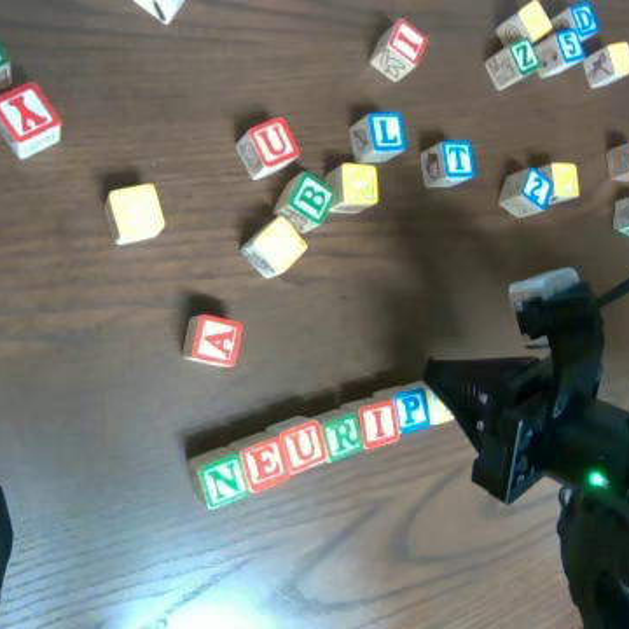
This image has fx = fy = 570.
(1) Along the approach axis, how far is the yellow cube at pixel (x=133, y=210) ahead of the jaws? (in millimetres)
Solution: 286 millimetres
(2) Give the depth of the blue-faced cube at pixel (x=378, y=138) relative to the camera. (in millimetres)
Solution: 436 millimetres
(3) how much do we translate the arm in the plane at right angles to the fingers to target the blue-faced cube at pixel (x=378, y=138)
(in millimetres)
Solution: 75 millimetres right / 2 millimetres up
(4) If you want to line up with the yellow cube at pixel (x=133, y=210), is it a left or a right move?
Solution: Left
